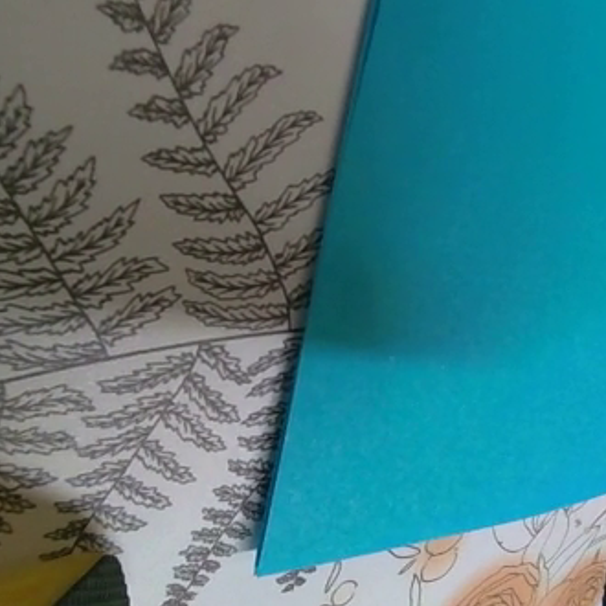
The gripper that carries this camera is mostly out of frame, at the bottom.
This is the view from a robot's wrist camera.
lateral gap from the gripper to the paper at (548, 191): Right by 3.0 centimetres.
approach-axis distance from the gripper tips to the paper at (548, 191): 4.5 centimetres.
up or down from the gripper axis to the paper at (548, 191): Up.
